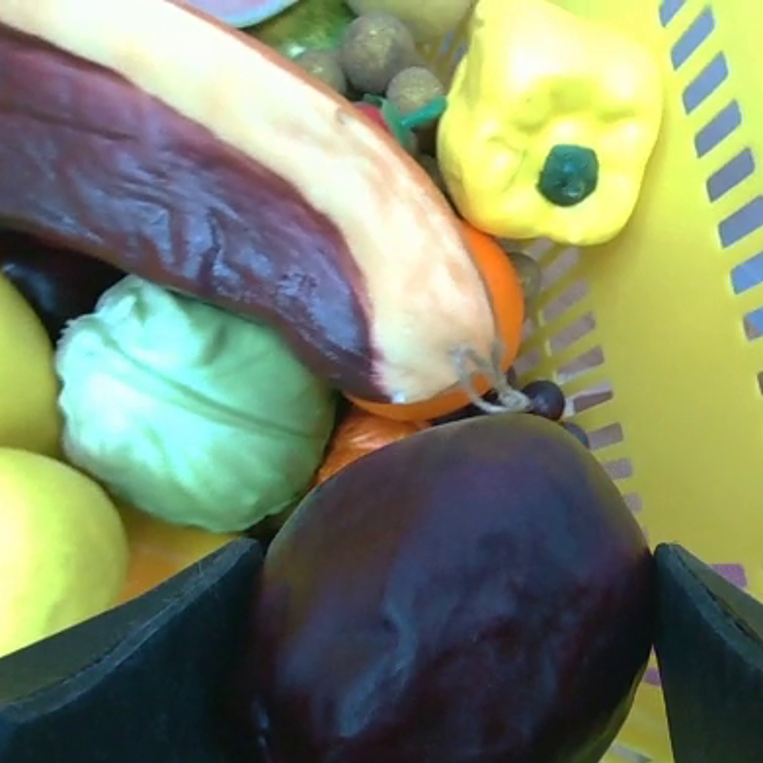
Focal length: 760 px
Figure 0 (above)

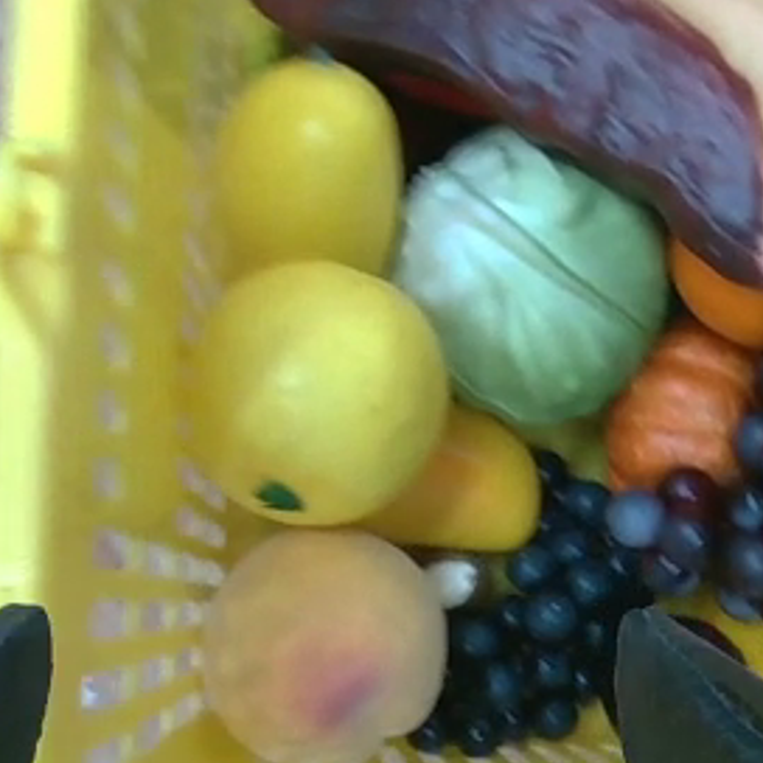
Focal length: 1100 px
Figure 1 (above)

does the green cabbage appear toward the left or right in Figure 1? right
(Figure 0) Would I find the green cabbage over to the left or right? left
